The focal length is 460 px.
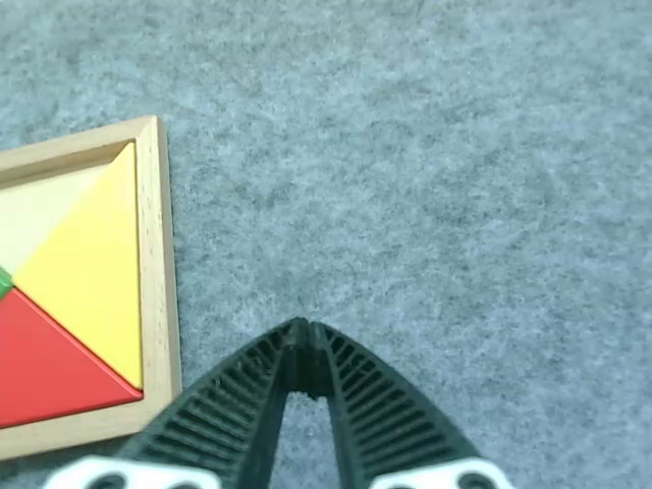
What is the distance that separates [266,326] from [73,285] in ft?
0.229

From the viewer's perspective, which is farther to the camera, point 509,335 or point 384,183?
point 384,183

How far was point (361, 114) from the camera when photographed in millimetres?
180

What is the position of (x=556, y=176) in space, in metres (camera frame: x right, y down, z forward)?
(0.076, -0.024, 0.159)

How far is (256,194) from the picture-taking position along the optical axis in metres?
0.174

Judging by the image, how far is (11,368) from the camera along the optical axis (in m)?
0.154

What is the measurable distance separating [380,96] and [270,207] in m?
0.062

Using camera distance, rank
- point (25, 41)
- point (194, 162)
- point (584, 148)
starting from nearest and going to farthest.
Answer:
1. point (584, 148)
2. point (194, 162)
3. point (25, 41)

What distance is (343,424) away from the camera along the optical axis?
3.53 inches

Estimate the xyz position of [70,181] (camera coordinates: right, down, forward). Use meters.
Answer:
(-0.107, -0.025, 0.185)

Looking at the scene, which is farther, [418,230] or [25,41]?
[25,41]

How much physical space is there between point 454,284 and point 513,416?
0.043 meters

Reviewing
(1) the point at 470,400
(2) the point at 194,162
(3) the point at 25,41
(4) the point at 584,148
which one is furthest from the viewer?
(3) the point at 25,41

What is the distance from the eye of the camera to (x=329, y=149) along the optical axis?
6.96 inches

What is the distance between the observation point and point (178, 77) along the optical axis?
200 millimetres

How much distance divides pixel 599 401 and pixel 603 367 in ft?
0.034

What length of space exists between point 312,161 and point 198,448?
0.117 meters

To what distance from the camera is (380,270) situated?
15.8 centimetres

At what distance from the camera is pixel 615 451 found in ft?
0.428

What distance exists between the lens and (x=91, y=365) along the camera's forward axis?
0.151 metres

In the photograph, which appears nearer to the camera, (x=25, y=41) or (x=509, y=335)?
(x=509, y=335)

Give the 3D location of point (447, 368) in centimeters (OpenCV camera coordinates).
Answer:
(3.4, 3.9, 14.5)

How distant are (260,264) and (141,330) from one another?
1.76 inches
